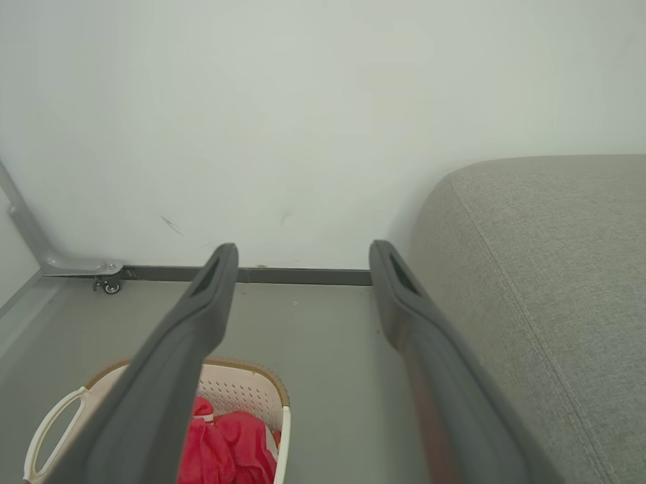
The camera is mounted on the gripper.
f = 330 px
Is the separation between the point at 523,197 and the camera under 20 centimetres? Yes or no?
no

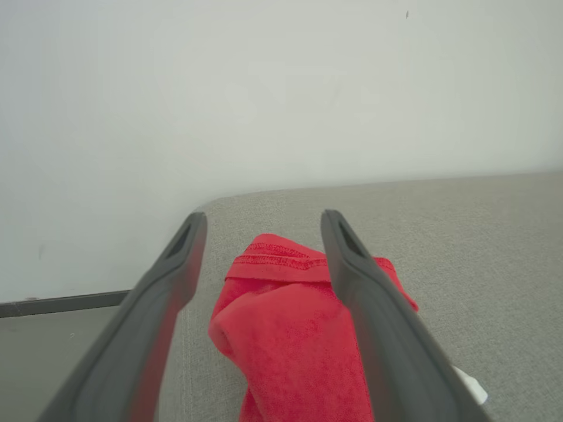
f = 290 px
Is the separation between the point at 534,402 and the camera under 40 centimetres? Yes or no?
yes

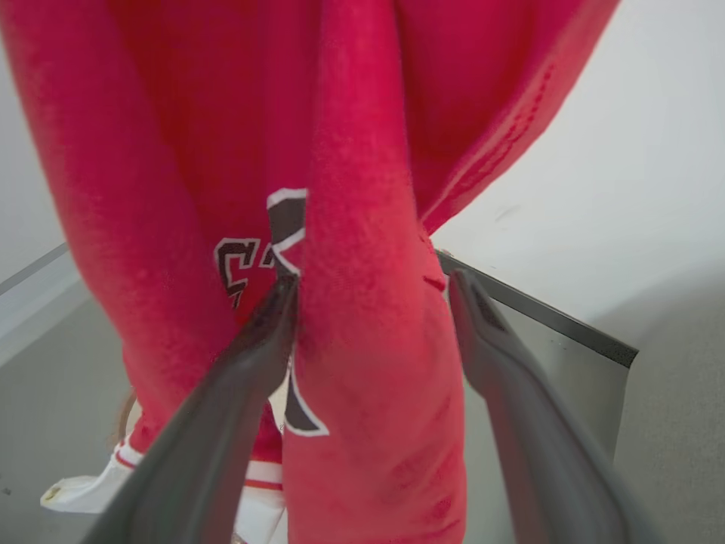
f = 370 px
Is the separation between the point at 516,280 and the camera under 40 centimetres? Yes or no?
no

